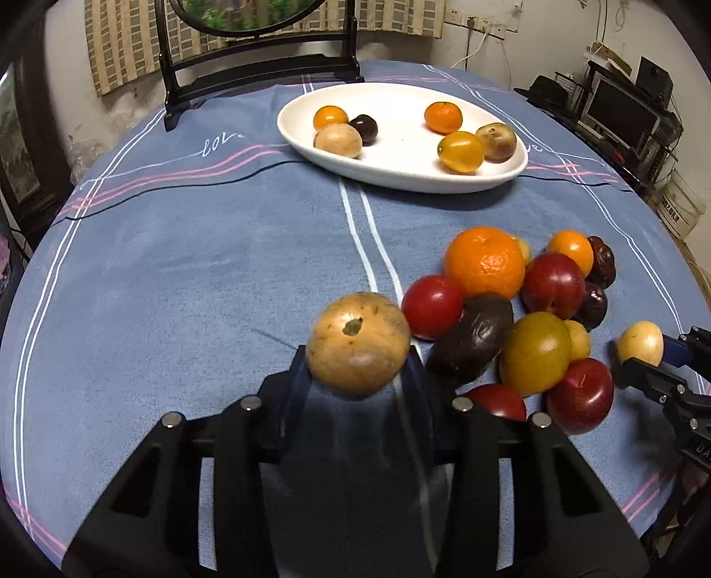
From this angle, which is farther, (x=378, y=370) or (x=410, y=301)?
(x=410, y=301)

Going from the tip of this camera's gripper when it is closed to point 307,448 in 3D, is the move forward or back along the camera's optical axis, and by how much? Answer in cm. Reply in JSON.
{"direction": "back", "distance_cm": 3.0}

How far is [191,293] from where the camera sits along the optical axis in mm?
143

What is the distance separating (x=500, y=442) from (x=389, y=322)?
62mm

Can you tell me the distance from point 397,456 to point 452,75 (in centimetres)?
70.2

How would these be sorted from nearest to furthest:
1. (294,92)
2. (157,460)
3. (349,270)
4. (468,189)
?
1. (157,460)
2. (349,270)
3. (468,189)
4. (294,92)

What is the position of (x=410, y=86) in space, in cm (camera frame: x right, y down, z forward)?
(7.7, -27.0, 30.3)

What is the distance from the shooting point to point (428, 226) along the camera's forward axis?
17.9 centimetres

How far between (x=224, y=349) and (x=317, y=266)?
0.229ft

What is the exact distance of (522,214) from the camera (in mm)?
199

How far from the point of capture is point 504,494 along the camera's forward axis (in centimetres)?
8.4

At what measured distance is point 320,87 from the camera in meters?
0.403

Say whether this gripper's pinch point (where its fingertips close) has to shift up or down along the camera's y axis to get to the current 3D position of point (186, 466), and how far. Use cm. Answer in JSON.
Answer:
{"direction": "down", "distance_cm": 1.7}

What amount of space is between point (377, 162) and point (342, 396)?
0.622ft

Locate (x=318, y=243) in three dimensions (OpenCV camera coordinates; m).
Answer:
(-0.023, -0.024, 0.167)

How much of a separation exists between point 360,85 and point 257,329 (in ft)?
1.100

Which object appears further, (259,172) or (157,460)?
(259,172)

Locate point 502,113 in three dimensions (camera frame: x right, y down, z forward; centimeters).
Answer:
(24.9, -28.5, 34.7)

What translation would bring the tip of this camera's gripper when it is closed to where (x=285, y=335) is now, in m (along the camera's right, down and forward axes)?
(-0.035, -0.008, 0.002)

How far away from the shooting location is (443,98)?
0.294m

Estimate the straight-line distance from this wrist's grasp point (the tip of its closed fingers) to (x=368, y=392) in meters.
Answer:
0.029

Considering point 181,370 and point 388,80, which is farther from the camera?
point 388,80

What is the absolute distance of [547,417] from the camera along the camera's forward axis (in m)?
0.063

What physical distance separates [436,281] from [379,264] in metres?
0.045

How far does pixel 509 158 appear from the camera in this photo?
22.5 centimetres

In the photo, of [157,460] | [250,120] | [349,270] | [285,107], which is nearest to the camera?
[157,460]

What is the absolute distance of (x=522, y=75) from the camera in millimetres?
901
